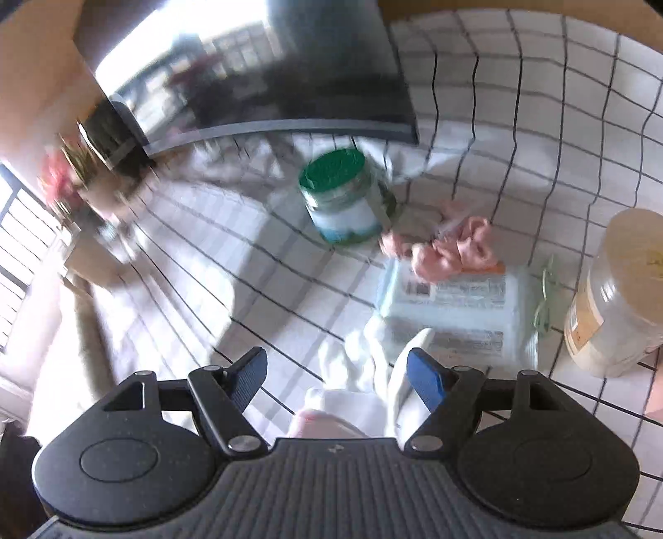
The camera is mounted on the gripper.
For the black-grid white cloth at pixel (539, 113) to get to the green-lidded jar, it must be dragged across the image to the left.
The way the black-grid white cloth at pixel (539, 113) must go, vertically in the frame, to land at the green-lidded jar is down.
